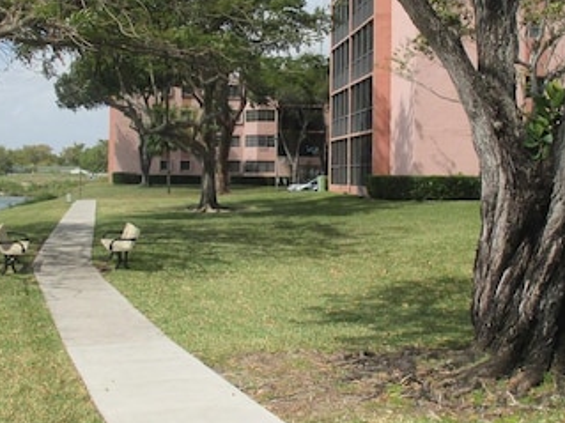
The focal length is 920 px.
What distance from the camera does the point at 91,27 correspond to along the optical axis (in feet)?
52.4

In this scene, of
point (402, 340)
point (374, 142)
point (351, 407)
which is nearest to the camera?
point (351, 407)

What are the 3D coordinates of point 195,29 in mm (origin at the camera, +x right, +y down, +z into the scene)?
(-1778, -3736, 18689)

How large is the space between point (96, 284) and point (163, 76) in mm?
23598

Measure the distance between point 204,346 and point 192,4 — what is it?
10.0 metres

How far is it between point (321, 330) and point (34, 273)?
7404mm

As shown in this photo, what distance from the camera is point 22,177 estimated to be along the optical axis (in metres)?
77.7

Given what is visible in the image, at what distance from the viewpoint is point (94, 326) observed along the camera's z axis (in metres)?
11.0

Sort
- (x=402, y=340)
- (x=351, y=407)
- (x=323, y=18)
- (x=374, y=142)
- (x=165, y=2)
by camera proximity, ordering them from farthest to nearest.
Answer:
1. (x=374, y=142)
2. (x=323, y=18)
3. (x=165, y=2)
4. (x=402, y=340)
5. (x=351, y=407)

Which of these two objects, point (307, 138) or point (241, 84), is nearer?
point (241, 84)

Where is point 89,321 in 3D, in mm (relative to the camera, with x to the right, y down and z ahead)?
(-2325, 1314, 11342)

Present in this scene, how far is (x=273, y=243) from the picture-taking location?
21.7m

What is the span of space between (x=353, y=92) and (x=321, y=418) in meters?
39.6

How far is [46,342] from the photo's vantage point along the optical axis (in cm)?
1000

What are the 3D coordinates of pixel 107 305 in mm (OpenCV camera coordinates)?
(-2358, 1253, 12640)

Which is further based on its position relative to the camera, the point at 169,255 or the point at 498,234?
the point at 169,255

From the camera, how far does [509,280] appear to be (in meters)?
7.56

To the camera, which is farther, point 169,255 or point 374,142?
point 374,142

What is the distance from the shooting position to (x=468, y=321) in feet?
36.0

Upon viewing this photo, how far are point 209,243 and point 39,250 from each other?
3.84 metres

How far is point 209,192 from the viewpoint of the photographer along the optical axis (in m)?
34.6

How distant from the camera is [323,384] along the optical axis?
7829 mm

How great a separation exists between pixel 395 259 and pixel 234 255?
3.33 meters
